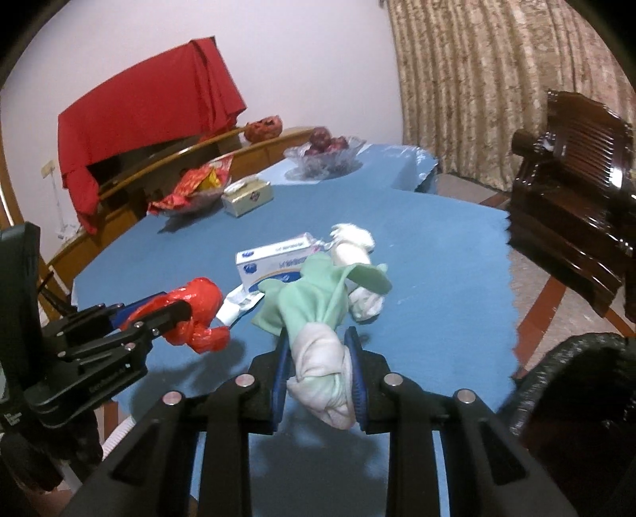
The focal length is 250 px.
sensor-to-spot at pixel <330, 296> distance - 5.3 inches.
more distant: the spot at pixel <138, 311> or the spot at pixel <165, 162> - The spot at pixel <165, 162>.
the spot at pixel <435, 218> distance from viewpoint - 16.4 inches.
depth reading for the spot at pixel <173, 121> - 40.8 inches.
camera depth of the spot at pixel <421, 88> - 67.9 inches.
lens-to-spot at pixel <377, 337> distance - 10.2 inches.
